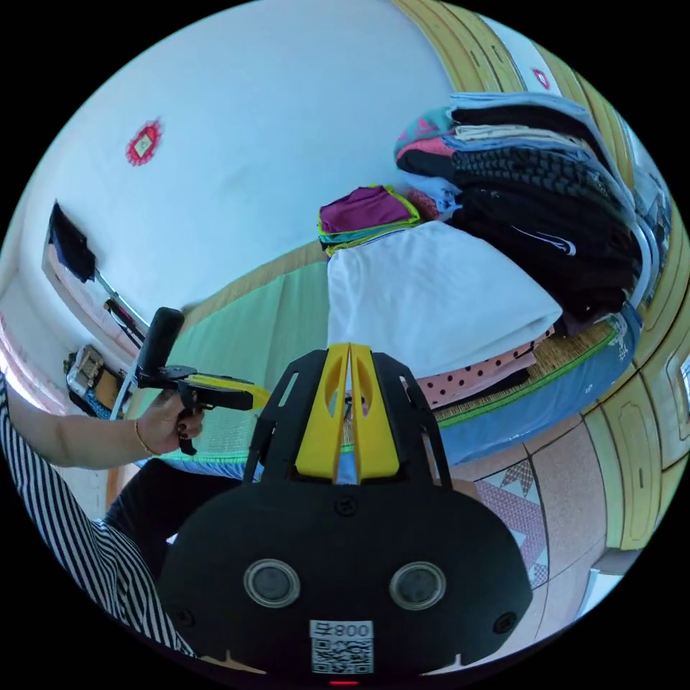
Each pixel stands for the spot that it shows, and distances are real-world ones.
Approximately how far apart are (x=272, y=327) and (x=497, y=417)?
90.7 cm

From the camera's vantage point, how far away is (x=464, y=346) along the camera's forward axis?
28.4 centimetres

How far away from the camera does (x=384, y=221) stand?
0.693 m

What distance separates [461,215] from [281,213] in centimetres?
102.3

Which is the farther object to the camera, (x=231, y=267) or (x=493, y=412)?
(x=231, y=267)

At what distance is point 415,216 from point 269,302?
0.837 m

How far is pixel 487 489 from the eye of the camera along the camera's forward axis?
0.618m

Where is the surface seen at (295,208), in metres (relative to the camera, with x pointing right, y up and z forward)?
(-0.331, 0.861, 1.029)

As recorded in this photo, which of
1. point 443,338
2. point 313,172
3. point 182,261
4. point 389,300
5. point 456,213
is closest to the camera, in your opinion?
point 443,338

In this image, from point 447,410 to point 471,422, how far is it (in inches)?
2.35

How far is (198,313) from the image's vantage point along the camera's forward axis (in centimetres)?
141.2

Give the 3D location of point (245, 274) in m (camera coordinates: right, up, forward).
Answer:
(-0.786, 0.570, 1.351)

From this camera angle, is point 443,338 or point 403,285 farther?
point 403,285

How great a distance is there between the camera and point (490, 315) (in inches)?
11.13

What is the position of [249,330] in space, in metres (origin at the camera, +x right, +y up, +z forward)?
(-0.516, 0.100, 0.963)

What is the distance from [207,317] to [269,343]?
2.853 feet

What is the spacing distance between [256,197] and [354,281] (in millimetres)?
1062

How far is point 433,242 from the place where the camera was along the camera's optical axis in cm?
44.7

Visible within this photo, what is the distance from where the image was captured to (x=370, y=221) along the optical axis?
0.702 metres

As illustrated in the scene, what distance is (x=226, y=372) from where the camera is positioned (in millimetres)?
838

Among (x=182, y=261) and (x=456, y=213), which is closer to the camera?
(x=456, y=213)

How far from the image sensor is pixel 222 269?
1251 mm

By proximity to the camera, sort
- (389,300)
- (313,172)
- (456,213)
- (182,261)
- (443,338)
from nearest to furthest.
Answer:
(443,338)
(389,300)
(456,213)
(313,172)
(182,261)
